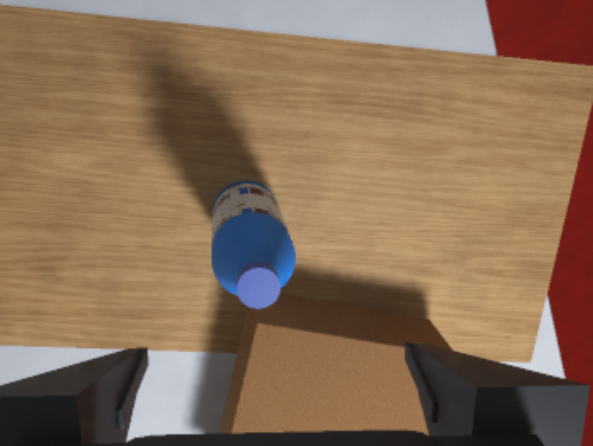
Work out how far the box at [325, 369] is from the bottle at [251, 243]. Round it.
approximately 7 inches

Estimate how far from the lens the box at [325, 369] is. Round it.
approximately 23 inches

distance from camera to the surface at [261, 12]? Round it.
approximately 22 inches

